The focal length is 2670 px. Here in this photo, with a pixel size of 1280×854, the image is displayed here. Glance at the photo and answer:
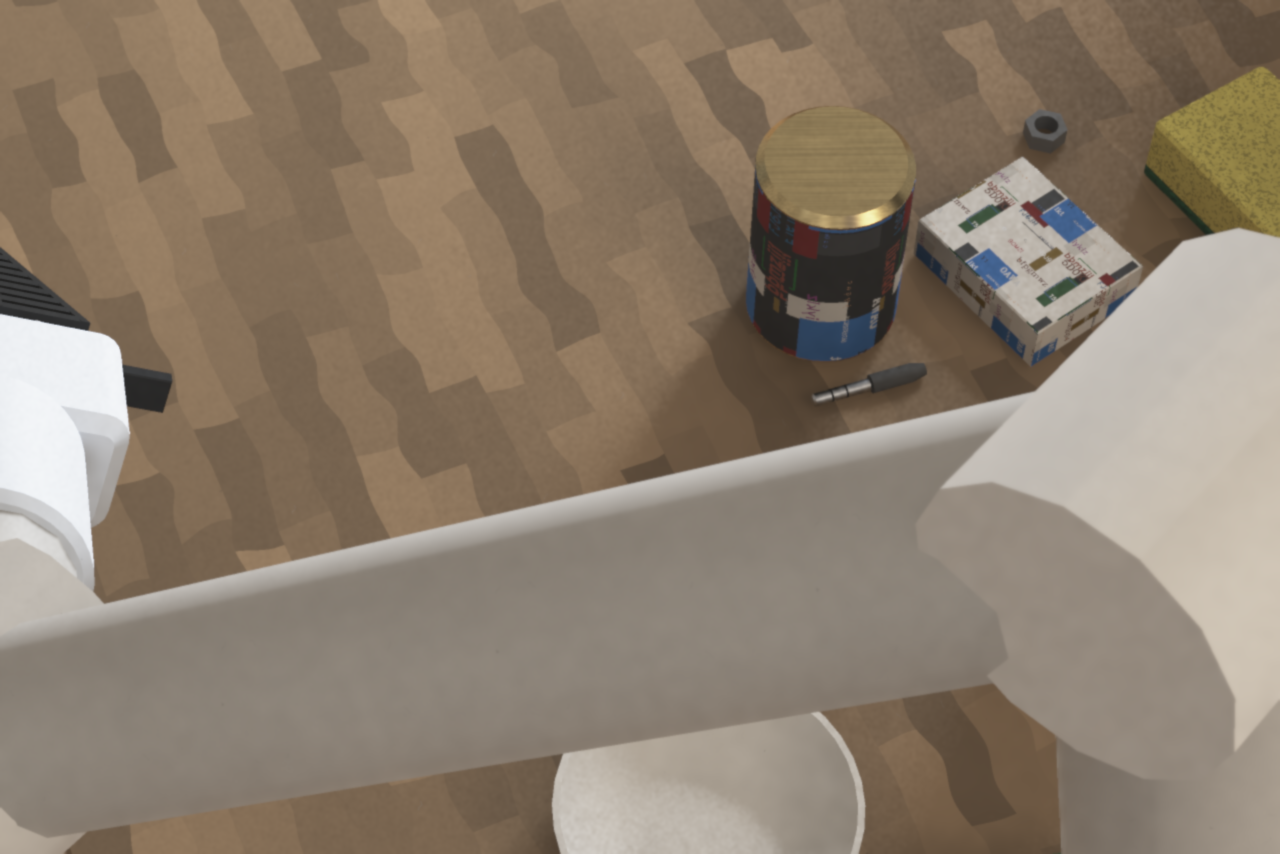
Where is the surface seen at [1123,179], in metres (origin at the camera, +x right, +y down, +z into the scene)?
(0.247, -0.126, 1.366)

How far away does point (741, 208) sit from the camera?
53.25 inches

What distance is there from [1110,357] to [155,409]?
0.467 m

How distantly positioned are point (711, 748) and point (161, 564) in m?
0.269

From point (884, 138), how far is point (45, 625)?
644mm

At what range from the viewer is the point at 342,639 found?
0.604 m

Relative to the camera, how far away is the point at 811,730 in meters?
1.154

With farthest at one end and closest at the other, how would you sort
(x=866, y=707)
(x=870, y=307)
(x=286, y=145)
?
(x=286, y=145) > (x=870, y=307) > (x=866, y=707)

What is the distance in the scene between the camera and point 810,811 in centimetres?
114.9

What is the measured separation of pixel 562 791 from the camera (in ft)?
3.708

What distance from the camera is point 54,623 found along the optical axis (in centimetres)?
67.5

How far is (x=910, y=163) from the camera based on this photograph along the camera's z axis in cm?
122.8

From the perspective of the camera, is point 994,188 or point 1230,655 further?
point 994,188

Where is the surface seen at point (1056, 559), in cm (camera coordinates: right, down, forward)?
(7.6, 2.4, 48.9)

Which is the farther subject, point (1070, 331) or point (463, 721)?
point (1070, 331)

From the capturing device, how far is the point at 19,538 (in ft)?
2.445

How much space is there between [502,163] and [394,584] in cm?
78.6
